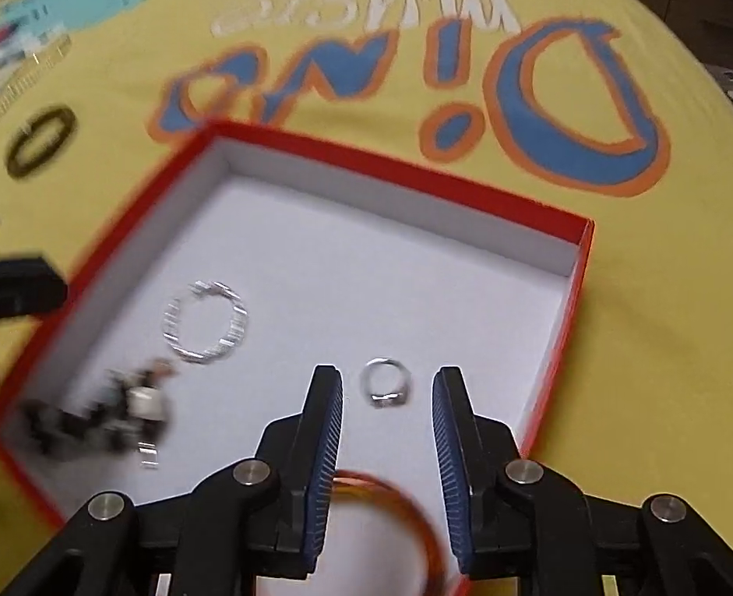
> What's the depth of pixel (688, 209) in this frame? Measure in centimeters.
Approx. 22.2 cm.
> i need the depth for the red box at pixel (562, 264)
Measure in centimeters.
Approx. 19.9 cm.
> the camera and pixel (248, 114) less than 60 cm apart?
Yes.
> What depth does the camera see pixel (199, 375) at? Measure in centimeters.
Approx. 20.1 cm.
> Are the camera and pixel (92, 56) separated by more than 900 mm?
No.
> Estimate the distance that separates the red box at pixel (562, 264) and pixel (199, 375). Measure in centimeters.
Approx. 16.7 cm.
